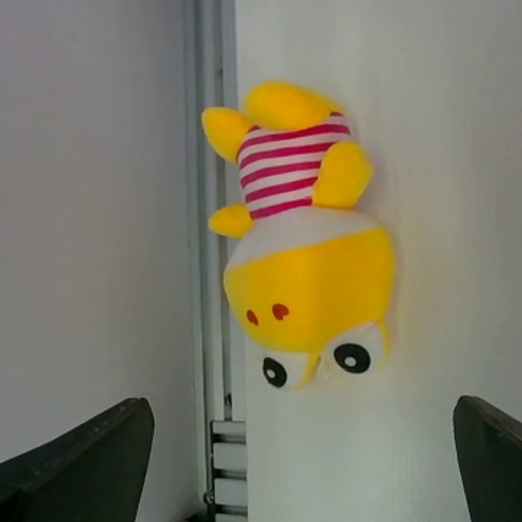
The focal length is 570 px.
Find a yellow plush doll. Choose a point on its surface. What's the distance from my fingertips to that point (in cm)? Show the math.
Where the fingertips would meet: at (299, 416), depth: about 14.9 cm
Yellow plush doll: at (309, 274), depth: about 33.3 cm
Ahead = object depth - fingertip depth = 33.3 - 14.9 = 18.4 cm
Right of the fingertips: about 0.7 cm
Down from the fingertips: about -6.0 cm
Distance = sqrt(ahead^2 + right^2 + down^2) = sqrt(18.4^2 + 0.7^2 + (-6.0)^2) = 19.4 cm
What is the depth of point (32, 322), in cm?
36.2
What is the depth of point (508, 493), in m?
0.110
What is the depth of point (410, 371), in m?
0.389
